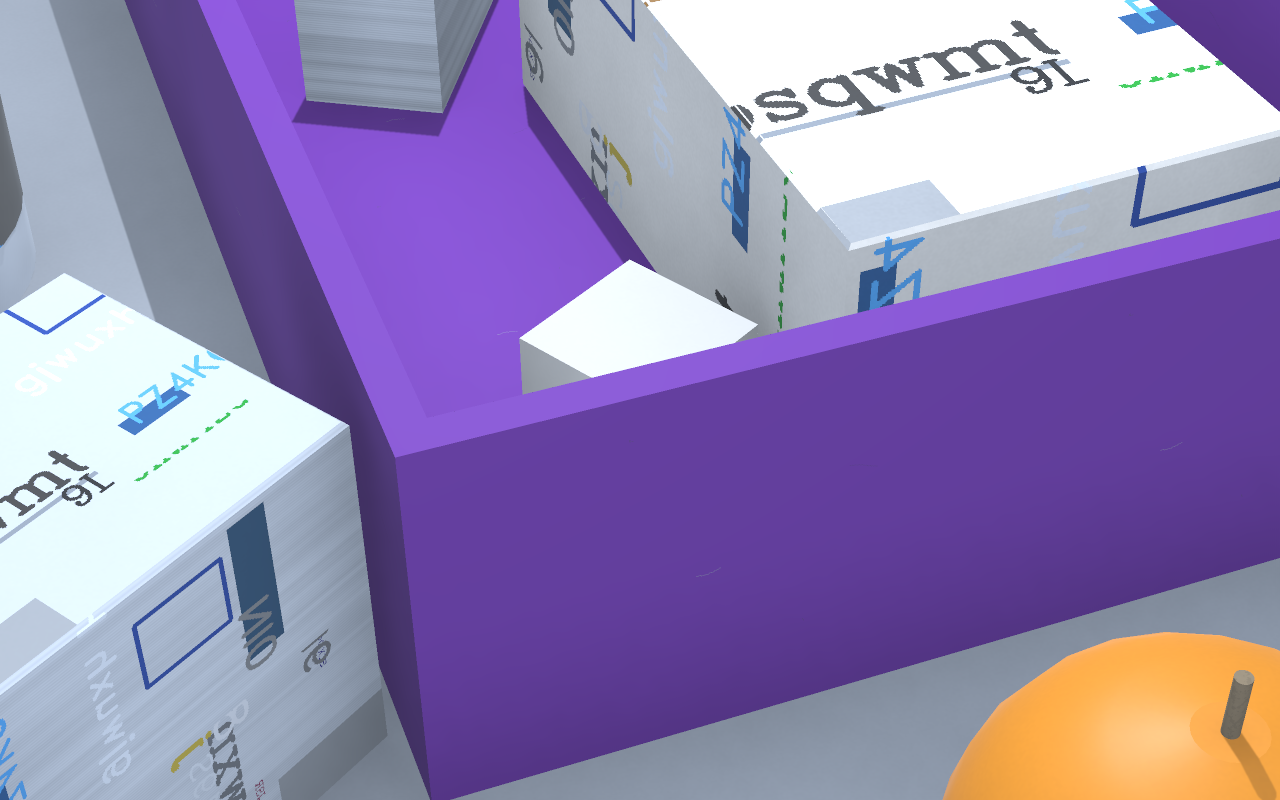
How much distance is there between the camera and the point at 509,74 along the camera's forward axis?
20.20 inches

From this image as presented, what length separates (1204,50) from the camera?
40.3 centimetres

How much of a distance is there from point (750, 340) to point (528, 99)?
0.195m

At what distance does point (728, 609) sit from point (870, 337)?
0.053 meters

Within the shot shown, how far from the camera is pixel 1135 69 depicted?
39.8 centimetres

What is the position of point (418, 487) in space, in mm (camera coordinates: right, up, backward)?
(-31, -12, -310)

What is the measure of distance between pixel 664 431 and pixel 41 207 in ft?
0.698

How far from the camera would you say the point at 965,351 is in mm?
332

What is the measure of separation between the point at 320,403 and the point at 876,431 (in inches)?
3.74

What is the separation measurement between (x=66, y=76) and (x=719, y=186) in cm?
19.1

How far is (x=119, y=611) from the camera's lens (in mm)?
293

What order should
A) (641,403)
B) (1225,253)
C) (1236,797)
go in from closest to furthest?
(1236,797)
(641,403)
(1225,253)

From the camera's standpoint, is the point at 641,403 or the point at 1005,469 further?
the point at 1005,469

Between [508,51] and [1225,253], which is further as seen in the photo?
[508,51]

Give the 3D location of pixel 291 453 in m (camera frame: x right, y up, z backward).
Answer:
(-0.050, -0.008, -0.314)

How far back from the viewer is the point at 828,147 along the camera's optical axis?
380 mm

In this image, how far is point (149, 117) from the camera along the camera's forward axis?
506 millimetres

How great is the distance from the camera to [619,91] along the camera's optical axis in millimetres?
446

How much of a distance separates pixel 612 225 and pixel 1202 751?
0.221 m

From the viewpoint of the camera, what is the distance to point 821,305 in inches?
14.79

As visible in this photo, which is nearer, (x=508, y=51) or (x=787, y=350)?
(x=787, y=350)

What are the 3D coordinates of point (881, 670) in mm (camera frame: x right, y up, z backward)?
(41, -46, -374)

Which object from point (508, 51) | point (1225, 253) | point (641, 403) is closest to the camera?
point (641, 403)
